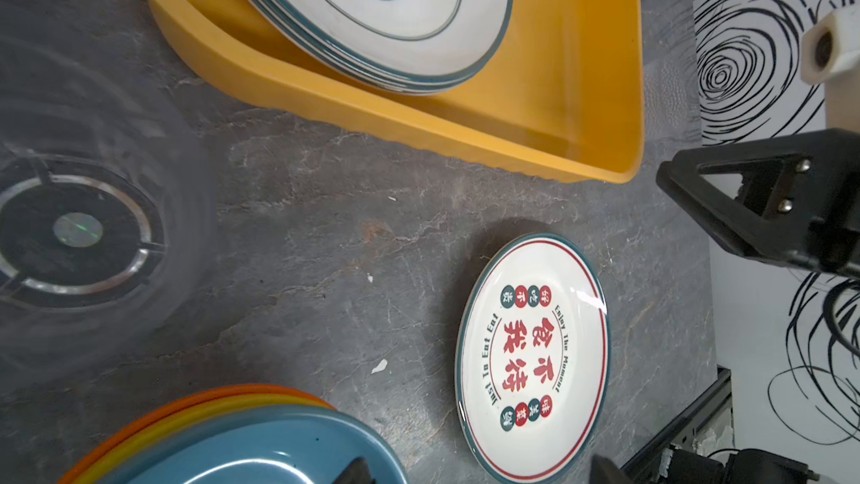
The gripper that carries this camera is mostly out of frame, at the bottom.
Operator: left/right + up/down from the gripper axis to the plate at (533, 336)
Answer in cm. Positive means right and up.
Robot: 5.0, -10.5
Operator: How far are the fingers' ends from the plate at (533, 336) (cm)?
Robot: 22.9
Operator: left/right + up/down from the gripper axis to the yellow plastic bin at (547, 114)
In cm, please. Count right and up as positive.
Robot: 6.9, 6.1
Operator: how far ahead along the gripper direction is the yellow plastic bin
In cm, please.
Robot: 31.0
